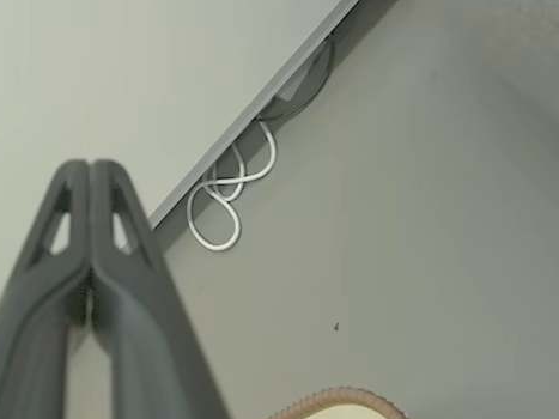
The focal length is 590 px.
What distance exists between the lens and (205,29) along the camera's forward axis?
0.741 meters

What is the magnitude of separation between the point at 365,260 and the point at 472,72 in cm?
23.5

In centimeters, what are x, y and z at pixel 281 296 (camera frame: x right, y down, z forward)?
(-0.1, 10.6, 76.9)

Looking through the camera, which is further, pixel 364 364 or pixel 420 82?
pixel 420 82

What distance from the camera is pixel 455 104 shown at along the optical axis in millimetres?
711

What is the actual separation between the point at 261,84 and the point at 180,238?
0.962ft

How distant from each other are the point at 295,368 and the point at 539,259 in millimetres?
272

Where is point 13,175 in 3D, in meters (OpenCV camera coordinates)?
(-0.369, -0.044, 0.769)

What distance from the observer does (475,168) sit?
662 mm

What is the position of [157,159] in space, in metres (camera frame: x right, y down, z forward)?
(-0.173, -0.071, 0.840)

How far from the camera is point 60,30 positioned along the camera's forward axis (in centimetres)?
66.8

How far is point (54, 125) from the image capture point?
744 millimetres

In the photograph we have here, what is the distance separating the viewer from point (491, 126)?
66.8cm

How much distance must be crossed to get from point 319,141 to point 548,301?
0.351 metres

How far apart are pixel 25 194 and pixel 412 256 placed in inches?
19.98

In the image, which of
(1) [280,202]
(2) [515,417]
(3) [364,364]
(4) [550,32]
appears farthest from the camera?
(1) [280,202]

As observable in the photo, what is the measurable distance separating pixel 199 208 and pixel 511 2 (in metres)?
0.706

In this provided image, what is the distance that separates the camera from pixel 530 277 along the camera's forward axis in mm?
586

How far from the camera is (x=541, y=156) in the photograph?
2.045 feet

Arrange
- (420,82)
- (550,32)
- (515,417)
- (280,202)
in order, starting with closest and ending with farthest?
(550,32), (515,417), (420,82), (280,202)

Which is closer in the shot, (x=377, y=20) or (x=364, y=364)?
(x=364, y=364)

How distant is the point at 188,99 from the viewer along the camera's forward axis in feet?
2.613

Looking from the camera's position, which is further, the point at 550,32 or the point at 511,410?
the point at 511,410
